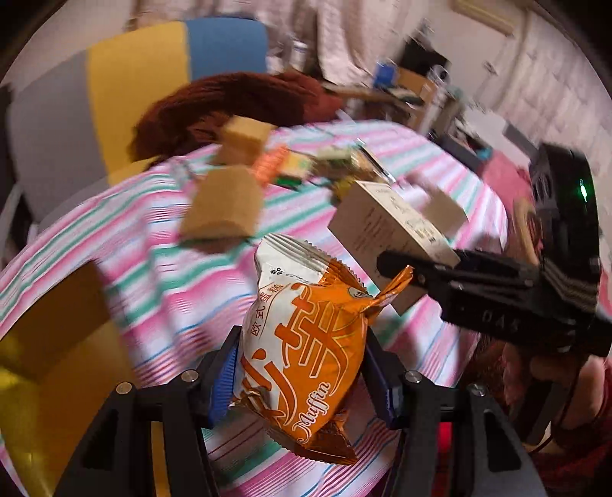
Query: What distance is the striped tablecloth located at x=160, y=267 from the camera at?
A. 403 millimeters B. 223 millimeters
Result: B.
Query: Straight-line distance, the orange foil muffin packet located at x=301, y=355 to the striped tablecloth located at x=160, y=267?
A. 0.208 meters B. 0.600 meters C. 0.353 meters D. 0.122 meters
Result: A.
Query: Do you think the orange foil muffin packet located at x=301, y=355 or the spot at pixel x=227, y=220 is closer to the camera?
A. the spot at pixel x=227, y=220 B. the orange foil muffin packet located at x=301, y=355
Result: B.
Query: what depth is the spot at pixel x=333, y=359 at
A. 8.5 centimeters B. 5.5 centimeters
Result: A.
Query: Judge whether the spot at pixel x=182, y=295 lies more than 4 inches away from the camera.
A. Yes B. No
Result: A.
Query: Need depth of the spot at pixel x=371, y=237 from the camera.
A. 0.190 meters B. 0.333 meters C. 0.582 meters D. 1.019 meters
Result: A.
